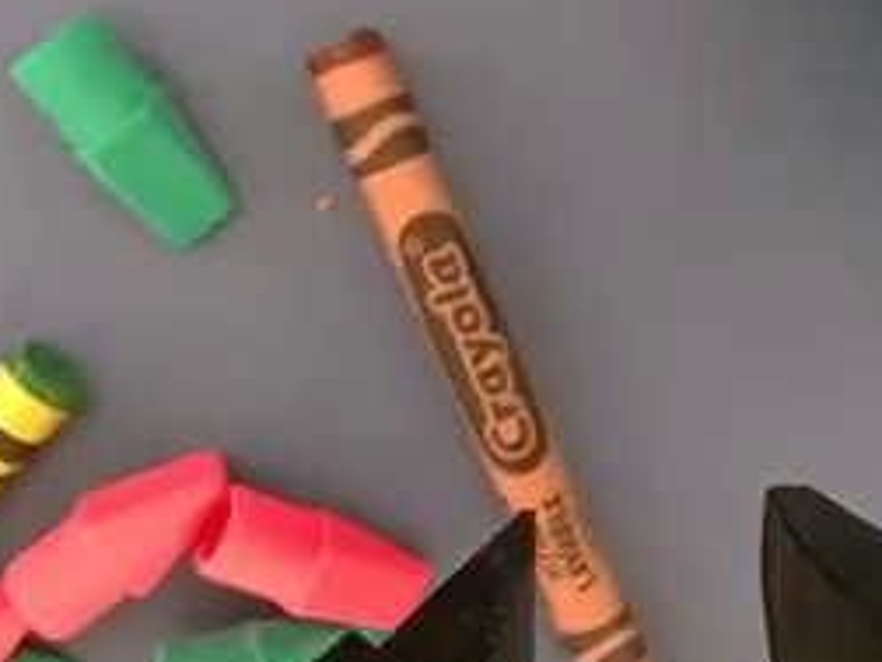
Q1. How wide is the green eraser cap @ (92,89), so I know how far to open the claw in centimetres? No need to be exact. Leave out the unit.
A1. 1

Q2. how far away is the brown crayon @ (362,96) from the yellow crayon @ (22,404)
(in centimetres) No need to be exact. Leave out the unit.
A2. 5

